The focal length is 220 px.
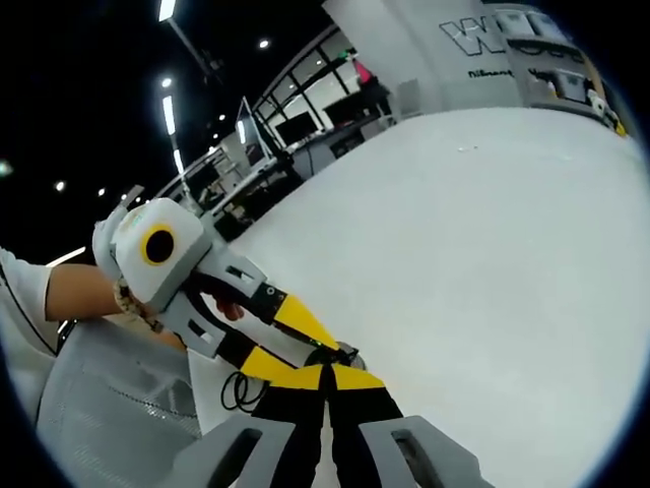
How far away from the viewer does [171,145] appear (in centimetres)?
285.4

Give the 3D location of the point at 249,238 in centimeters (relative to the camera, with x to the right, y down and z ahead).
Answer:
(-18.9, -4.9, 49.3)

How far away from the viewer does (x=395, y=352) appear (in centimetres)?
13.2

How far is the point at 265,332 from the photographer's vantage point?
211mm

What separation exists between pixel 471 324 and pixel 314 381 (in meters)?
0.107

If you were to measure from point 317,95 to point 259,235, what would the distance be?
11.820 ft

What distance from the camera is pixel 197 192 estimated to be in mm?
2891

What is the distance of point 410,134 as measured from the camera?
554mm

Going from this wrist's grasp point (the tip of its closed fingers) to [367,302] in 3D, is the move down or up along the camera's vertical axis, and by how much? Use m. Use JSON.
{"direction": "up", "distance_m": 0.024}

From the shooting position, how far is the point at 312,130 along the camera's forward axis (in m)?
2.344

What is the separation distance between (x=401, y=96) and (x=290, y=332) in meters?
2.286

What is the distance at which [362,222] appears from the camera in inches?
11.17

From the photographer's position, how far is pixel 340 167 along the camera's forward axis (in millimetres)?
578

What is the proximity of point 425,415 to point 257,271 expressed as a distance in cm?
14.9

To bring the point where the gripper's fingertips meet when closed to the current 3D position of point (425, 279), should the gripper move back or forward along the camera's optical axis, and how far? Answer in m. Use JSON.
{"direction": "forward", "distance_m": 0.039}

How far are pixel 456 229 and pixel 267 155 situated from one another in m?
0.579

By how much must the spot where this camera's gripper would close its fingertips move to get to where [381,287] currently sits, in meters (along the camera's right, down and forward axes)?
(0.043, -0.037, 0.058)

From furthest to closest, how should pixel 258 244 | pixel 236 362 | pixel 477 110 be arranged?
pixel 477 110 > pixel 258 244 > pixel 236 362

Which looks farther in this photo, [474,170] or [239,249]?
[239,249]

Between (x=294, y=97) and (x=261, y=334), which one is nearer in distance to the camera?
(x=261, y=334)

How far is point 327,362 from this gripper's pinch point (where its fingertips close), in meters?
0.009

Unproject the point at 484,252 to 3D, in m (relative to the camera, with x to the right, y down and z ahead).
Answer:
(0.135, -0.005, 0.148)

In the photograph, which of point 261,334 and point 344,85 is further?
point 344,85

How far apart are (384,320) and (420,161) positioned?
0.338 meters

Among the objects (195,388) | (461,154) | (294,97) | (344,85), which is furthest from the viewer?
(294,97)

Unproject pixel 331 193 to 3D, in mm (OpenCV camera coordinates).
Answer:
(8, -136, 434)

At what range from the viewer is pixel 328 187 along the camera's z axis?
47.9cm
